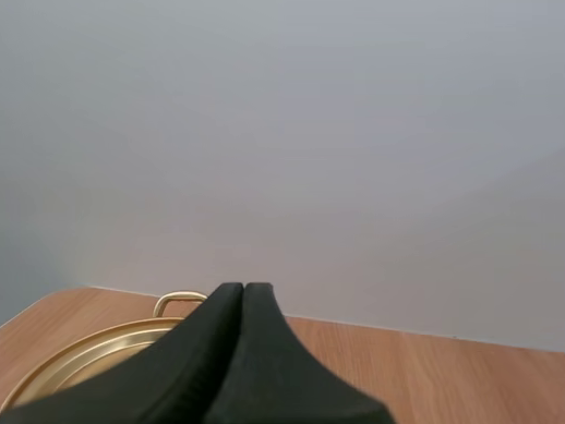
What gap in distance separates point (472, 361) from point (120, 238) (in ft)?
1.366

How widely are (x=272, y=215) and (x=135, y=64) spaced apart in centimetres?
21.5

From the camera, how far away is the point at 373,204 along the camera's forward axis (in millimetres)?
448

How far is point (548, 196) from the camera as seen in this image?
41.8cm

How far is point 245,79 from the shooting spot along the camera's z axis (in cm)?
42.7

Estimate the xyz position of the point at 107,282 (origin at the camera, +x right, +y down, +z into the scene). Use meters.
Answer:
(-0.218, 0.088, 0.535)

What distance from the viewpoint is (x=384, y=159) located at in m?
0.431

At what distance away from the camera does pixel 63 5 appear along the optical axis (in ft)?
1.412

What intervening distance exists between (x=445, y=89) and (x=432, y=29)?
0.057 metres

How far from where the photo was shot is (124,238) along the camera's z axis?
1.675ft

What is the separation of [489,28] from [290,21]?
186mm

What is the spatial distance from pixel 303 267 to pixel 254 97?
195 millimetres

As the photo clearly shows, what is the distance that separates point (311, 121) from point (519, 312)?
1.013 ft

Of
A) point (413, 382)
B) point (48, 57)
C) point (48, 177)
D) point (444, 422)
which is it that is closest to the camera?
point (444, 422)

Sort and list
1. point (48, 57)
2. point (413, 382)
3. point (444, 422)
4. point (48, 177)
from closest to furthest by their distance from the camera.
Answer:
1. point (444, 422)
2. point (413, 382)
3. point (48, 57)
4. point (48, 177)

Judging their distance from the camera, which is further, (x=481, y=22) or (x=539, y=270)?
(x=539, y=270)

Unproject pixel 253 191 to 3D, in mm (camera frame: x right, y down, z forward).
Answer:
(-31, -23, 465)

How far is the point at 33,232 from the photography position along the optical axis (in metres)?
0.529

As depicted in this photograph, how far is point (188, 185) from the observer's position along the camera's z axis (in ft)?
1.559

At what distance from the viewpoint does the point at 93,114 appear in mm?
466

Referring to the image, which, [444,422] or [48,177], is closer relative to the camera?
[444,422]

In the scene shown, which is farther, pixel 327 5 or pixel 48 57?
pixel 48 57

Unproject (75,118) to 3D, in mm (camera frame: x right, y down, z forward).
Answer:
(-230, -105, 470)
